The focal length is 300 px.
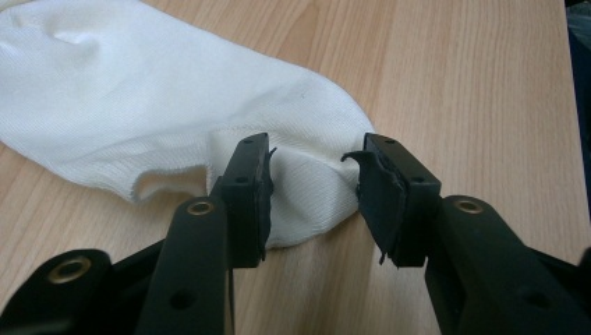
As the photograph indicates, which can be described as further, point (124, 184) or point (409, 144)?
point (409, 144)

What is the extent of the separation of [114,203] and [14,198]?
0.120ft

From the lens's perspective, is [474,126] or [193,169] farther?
[474,126]

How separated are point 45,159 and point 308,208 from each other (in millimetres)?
94

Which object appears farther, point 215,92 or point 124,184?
point 215,92

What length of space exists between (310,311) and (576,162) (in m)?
0.120

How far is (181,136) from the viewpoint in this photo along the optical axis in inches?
4.20

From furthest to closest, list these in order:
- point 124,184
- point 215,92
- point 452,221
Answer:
point 215,92
point 124,184
point 452,221

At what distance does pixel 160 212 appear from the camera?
0.100m

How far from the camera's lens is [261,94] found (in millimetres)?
115

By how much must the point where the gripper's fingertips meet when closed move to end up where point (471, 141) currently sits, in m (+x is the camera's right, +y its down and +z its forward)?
(0.061, -0.012, 0.010)

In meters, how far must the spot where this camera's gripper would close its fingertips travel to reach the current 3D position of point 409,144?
0.038

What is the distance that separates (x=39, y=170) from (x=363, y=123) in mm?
118

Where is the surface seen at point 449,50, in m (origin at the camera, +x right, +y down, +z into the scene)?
(0.071, -0.054, 0.139)

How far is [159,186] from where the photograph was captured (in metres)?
0.100

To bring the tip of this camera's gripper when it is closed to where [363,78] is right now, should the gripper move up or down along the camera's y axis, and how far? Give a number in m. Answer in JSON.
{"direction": "up", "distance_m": 0.041}

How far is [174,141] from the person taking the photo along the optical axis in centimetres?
10.5

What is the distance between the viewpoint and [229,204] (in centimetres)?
7.4

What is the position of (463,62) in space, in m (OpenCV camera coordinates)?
(0.076, -0.048, 0.137)

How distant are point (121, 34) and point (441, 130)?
140 millimetres

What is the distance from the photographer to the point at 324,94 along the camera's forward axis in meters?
0.112

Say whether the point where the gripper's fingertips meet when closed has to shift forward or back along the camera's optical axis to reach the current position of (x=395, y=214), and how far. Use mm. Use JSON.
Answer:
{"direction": "back", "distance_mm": 36}

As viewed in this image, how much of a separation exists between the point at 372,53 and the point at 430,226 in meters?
0.091

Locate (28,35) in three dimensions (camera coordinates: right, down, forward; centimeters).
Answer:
(-10.9, -5.4, 12.2)

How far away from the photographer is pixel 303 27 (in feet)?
0.464

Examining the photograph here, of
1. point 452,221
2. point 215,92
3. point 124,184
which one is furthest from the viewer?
point 215,92

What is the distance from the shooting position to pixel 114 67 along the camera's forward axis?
0.120 meters
